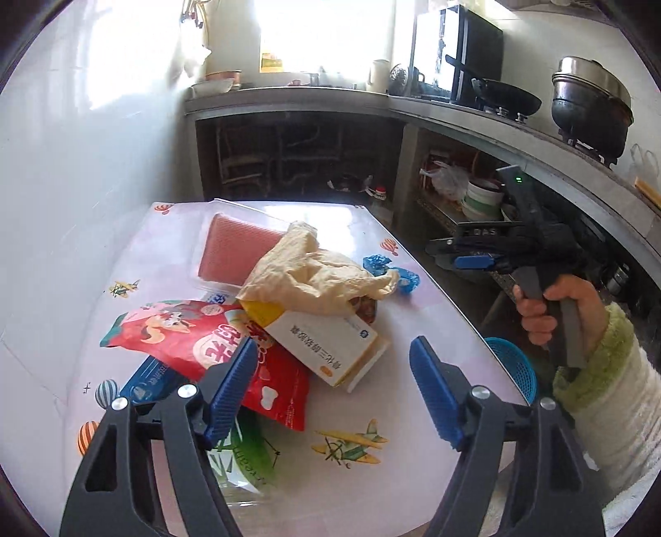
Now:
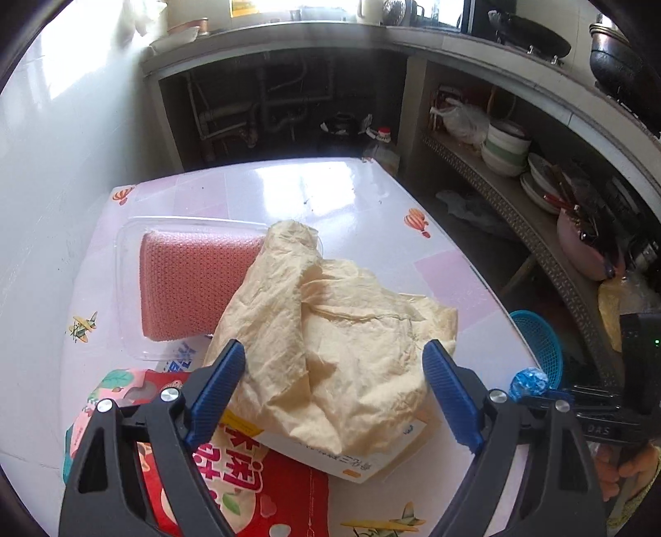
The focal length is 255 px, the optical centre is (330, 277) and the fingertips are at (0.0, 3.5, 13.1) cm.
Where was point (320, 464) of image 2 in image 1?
[305, 358]
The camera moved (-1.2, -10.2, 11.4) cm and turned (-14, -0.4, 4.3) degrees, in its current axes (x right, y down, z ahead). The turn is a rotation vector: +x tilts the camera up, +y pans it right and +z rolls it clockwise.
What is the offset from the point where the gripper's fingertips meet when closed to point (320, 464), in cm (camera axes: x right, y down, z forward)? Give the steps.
Same point in image 1: (305, 358)
Lens distortion: too large to triangulate
Depth ~ 12.5 cm
Right of the camera ~ -0.6 cm
Down from the camera ~ 11.4 cm
From the fingertips = (right, down, depth) - fingertips = (-0.6, 11.4, 12.5) - (0.0, 3.5, 13.1) = (-0.6, 7.9, -0.6) cm
Would closing now pinch that exact spot? no
